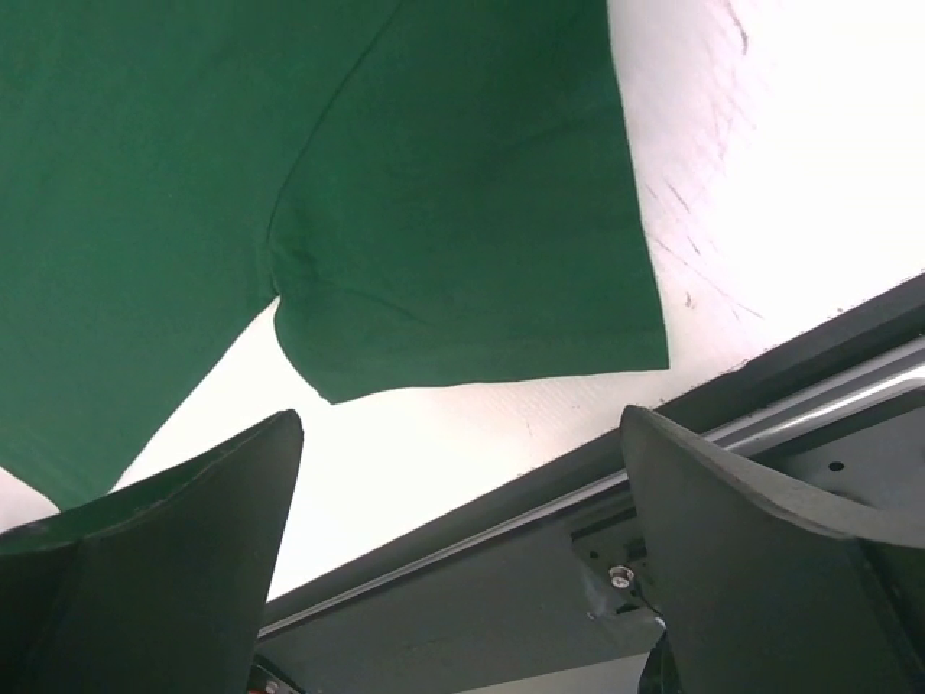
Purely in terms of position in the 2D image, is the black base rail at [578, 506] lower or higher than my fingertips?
In the 2D image, the black base rail at [578, 506] appears lower than the fingertips.
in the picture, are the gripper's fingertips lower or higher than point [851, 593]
In the picture, the gripper's fingertips appear higher than point [851, 593].
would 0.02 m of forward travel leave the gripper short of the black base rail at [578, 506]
yes
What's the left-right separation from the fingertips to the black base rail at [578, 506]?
My estimate is 6.9 cm to the right.
